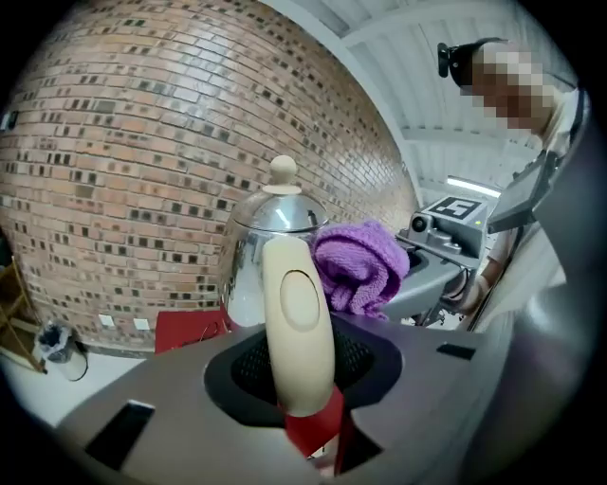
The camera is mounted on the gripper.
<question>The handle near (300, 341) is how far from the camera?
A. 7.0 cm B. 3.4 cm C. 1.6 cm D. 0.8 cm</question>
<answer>A</answer>
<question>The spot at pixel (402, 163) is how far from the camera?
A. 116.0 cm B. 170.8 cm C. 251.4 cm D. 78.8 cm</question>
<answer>B</answer>
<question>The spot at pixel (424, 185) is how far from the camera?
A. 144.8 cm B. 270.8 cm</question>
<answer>B</answer>
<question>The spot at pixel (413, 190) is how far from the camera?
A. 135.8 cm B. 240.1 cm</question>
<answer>B</answer>
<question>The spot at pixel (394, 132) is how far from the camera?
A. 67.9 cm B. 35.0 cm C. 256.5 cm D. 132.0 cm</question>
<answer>D</answer>
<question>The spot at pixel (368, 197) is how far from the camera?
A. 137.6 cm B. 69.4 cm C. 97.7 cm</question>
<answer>A</answer>
